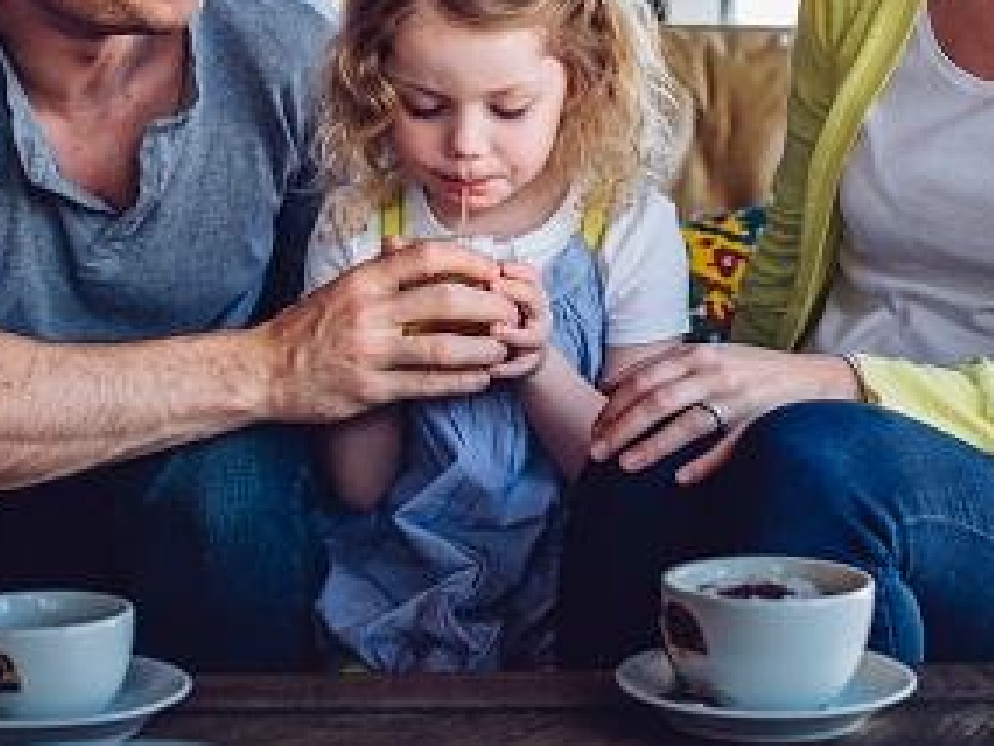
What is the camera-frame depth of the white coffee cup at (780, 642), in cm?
138.4
